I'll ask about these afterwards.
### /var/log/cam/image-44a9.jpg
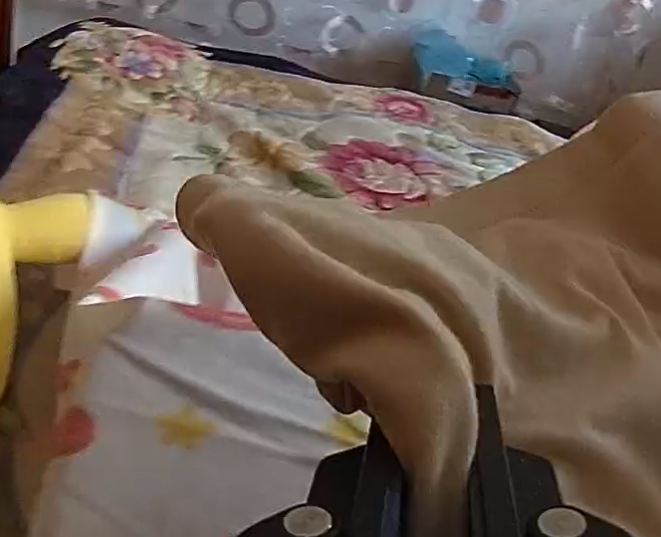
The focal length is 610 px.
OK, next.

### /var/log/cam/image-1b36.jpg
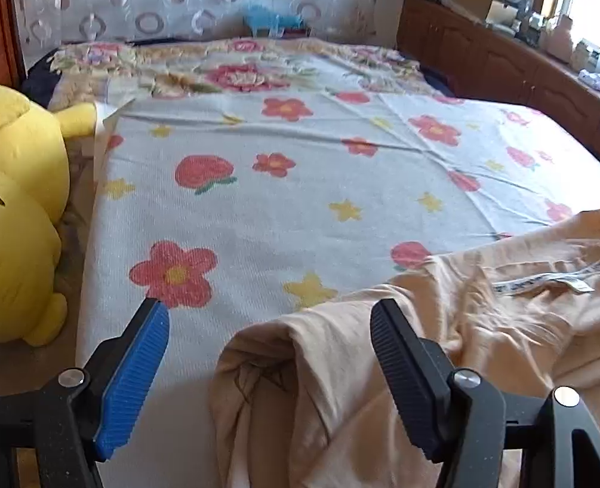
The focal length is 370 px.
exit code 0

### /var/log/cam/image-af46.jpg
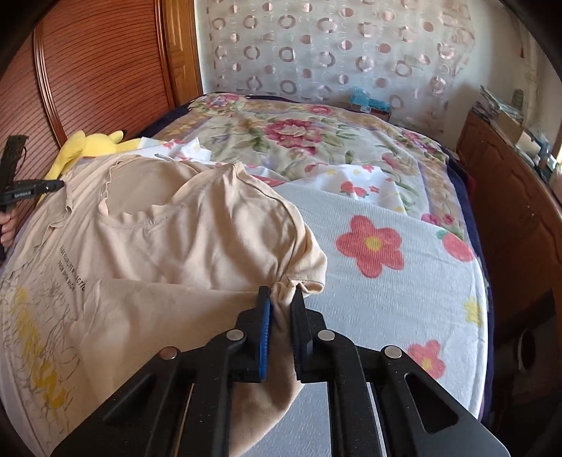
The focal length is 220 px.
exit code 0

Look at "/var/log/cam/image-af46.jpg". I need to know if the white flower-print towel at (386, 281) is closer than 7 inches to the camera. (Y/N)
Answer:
Y
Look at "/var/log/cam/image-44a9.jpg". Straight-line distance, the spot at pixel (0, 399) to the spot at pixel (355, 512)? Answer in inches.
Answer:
Measured in 3D, the distance from the spot at pixel (0, 399) to the spot at pixel (355, 512) is 19 inches.
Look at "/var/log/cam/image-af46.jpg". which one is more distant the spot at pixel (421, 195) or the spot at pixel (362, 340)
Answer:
Between the spot at pixel (362, 340) and the spot at pixel (421, 195), the one that lies farther from the camera is the spot at pixel (421, 195).
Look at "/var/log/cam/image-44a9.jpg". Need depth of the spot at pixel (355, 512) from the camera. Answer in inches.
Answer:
Relative to the camera, the spot at pixel (355, 512) sits at a depth of 3 inches.
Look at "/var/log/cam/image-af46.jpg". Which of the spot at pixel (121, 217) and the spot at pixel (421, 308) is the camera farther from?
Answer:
Between the spot at pixel (121, 217) and the spot at pixel (421, 308), the object deeper in the scene is the spot at pixel (121, 217).
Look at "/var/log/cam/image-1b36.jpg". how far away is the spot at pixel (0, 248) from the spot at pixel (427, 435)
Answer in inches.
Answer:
As the crow flies, the spot at pixel (427, 435) to the spot at pixel (0, 248) is 17 inches.
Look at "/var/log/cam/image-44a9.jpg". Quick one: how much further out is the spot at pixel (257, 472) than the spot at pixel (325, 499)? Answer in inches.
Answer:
Measured from the camera, the spot at pixel (257, 472) sits behind the spot at pixel (325, 499) by 6 inches.
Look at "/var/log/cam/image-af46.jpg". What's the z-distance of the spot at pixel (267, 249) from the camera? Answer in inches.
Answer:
Along the camera's viewing axis, the spot at pixel (267, 249) is 5 inches out.
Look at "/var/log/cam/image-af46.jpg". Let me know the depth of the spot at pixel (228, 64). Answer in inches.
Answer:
The distance from the camera to the spot at pixel (228, 64) is 56 inches.
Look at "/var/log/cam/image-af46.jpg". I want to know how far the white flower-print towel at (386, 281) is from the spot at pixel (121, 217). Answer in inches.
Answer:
The straight-line distance between the white flower-print towel at (386, 281) and the spot at pixel (121, 217) is 9 inches.
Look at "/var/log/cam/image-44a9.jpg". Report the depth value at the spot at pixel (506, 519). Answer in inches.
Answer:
The spot at pixel (506, 519) sits 3 inches from the camera.
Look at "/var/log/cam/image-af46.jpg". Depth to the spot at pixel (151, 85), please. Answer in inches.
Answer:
The estimated depth of the spot at pixel (151, 85) from the camera is 31 inches.
